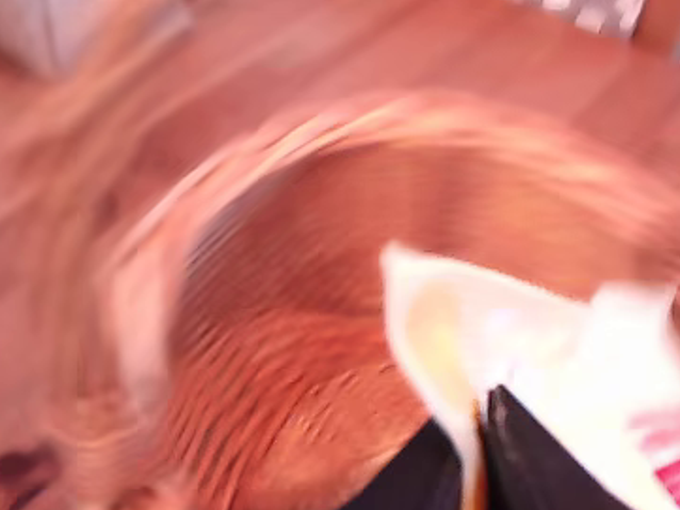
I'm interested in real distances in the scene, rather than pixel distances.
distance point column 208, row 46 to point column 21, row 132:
12.2 centimetres
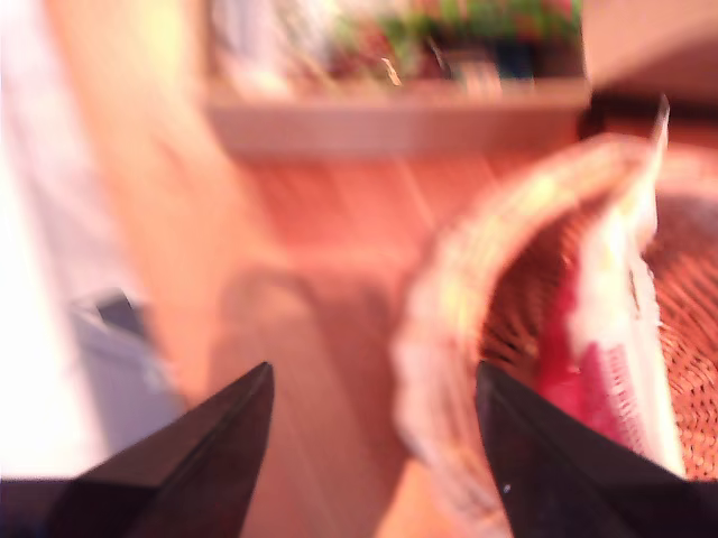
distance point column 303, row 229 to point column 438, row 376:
16.3 centimetres
